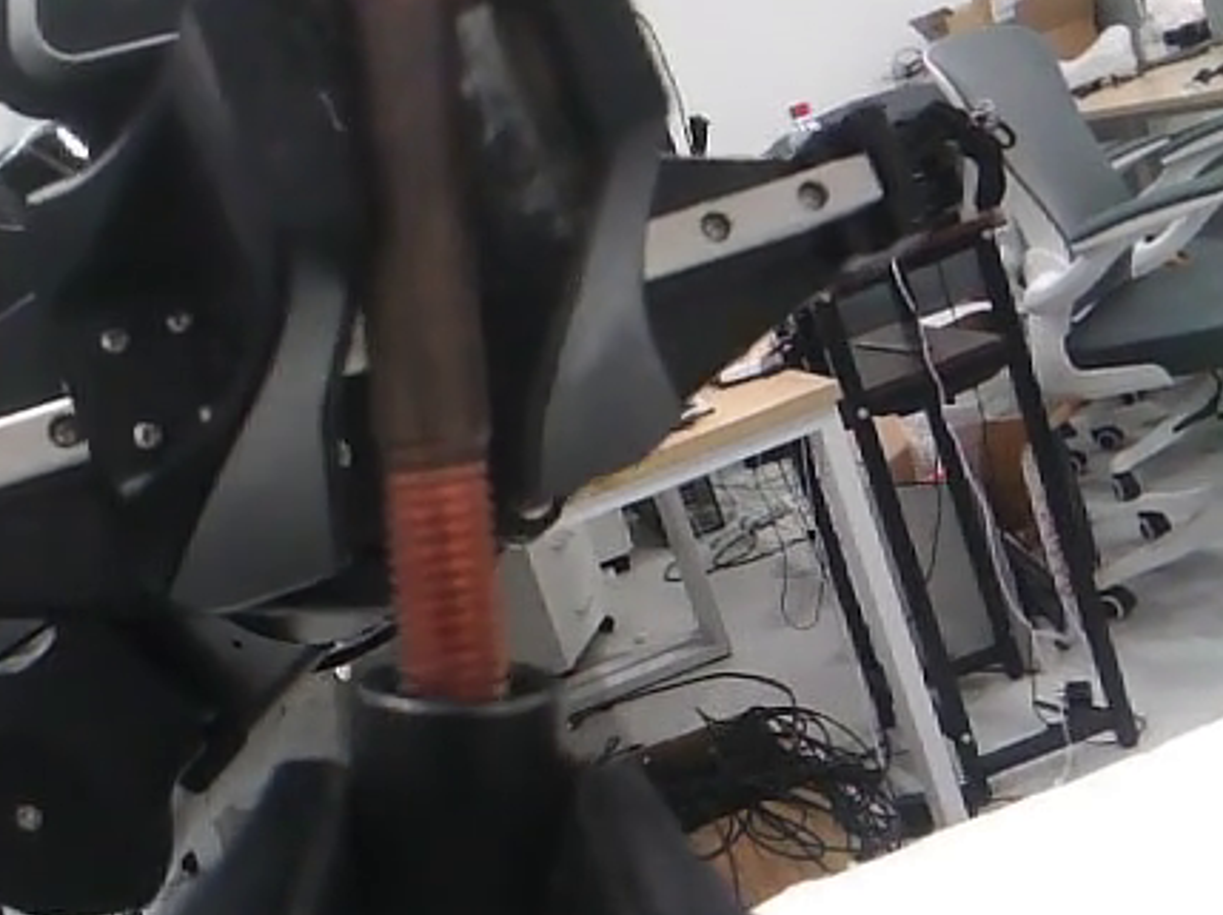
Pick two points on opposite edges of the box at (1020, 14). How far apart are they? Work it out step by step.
Actual size ≈ 48.7 cm
Endpoints: (927, 14), (1096, 14)
Size in the image = 1096 - 927 = 169 px
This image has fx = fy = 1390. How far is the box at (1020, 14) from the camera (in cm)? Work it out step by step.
Depth = focal length · actual size / size in the image = 1390 · 48.7 / 169 = 400.6 cm
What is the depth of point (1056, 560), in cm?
229.8
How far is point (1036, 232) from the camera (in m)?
2.39
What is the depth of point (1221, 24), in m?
3.54
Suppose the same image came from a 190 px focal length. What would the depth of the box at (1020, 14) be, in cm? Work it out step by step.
Depth = focal length · actual size / size in the image = 190 · 48.7 / 169 = 54.8 cm
